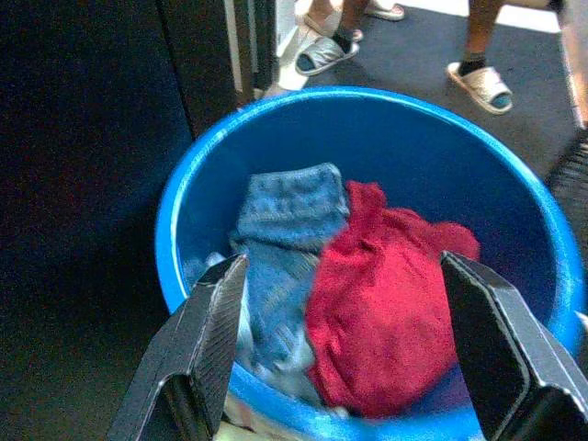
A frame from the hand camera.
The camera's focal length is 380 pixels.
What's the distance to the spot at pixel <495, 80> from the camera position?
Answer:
About 123.4 centimeters from the camera.
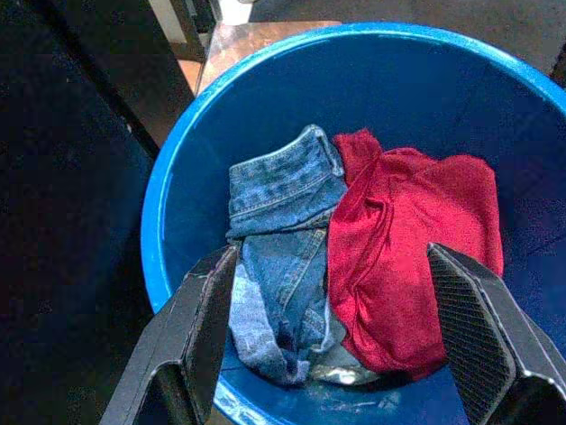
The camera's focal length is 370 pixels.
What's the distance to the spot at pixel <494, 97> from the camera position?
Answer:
About 29.4 centimeters from the camera.
